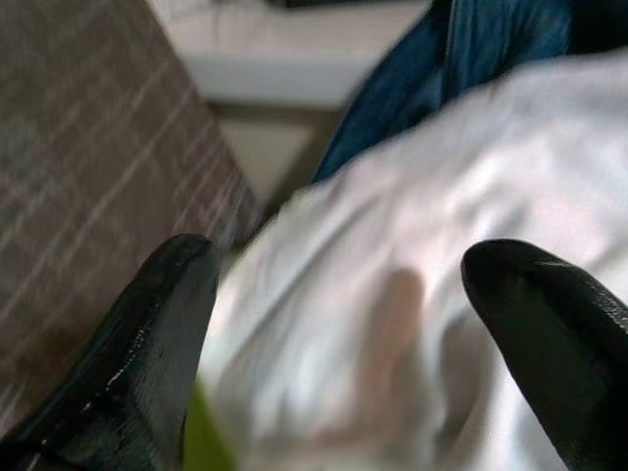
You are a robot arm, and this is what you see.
Q1. Camera distance of the spot at [285, 222] (metres)?
A1. 0.181 metres

Q2. Need depth of the spot at [611, 442] from the camera. Measure in metres.
A2. 0.063 metres

Q3. I need the actual distance from the spot at [154, 312] to the spot at [298, 299], not the on-screen one. Measure in metres.
A3. 0.082 metres

Q4. How far back from the spot at [550, 263] is the spot at [338, 147] along the optical axis (metres)?
A4. 0.180 metres

Q5. What depth would a depth sensor at the camera report for the spot at [372, 232] (metres)?
A5. 0.155 metres

Q6. what is distance of the spot at [298, 299] to the camera
Measure in metres.
A6. 0.145 metres

Q7. Depth of the spot at [154, 312] from the viewer (metres)?
A7. 0.067 metres

